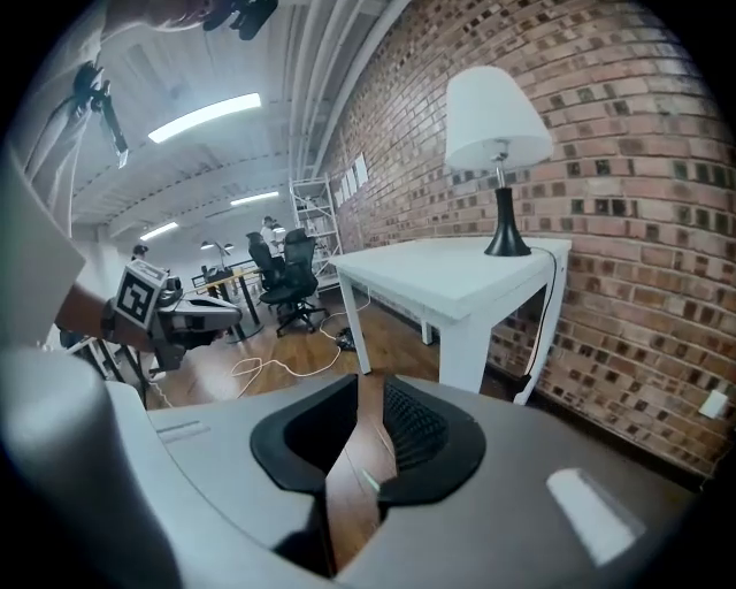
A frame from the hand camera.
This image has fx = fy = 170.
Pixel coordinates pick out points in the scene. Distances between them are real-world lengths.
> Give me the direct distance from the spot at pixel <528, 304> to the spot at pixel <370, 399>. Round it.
0.90 metres
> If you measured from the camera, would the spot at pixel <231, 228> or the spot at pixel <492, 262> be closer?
the spot at pixel <492, 262>
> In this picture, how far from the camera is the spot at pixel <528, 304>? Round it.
0.56 metres
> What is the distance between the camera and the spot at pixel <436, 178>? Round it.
0.81 metres
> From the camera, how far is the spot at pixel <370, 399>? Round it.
0.87 metres
